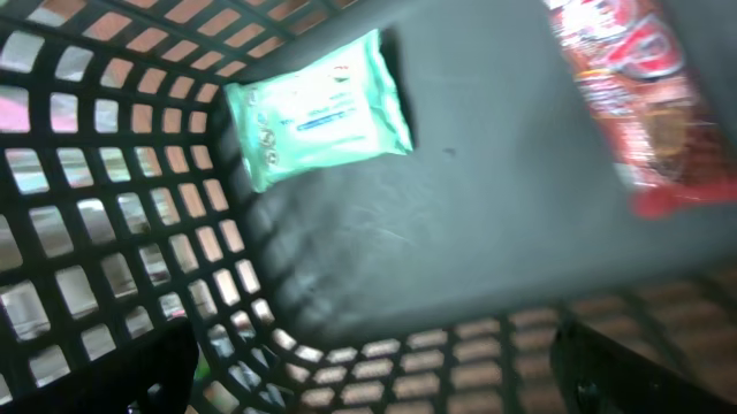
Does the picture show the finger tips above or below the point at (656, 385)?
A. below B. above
B.
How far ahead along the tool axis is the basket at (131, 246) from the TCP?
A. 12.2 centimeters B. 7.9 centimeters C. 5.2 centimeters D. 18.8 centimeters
A.
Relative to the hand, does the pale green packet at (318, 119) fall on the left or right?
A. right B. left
B.
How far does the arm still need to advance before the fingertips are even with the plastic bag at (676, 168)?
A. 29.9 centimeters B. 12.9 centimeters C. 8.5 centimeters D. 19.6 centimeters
B.
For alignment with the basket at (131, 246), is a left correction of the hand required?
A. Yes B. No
A.
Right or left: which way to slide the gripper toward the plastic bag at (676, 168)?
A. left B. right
B.
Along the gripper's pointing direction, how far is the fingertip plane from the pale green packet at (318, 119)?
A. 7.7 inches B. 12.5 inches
A.
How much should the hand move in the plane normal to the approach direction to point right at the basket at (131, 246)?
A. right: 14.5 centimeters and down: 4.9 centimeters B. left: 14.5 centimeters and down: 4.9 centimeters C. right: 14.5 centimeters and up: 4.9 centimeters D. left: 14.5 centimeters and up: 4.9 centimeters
B.
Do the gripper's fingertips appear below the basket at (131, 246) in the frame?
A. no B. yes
B.
